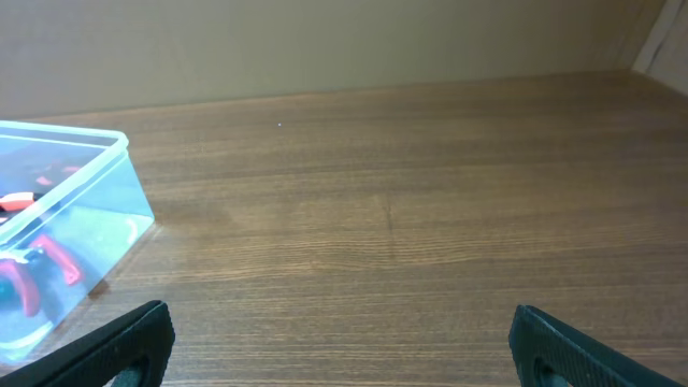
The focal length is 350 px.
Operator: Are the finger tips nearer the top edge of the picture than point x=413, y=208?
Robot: No
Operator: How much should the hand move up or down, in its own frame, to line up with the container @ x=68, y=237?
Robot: 0.075 m down
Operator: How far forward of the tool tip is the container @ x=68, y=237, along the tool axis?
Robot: Approx. 0.160 m
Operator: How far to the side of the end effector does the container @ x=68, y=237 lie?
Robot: 0.217 m left
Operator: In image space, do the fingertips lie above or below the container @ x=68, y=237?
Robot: Below
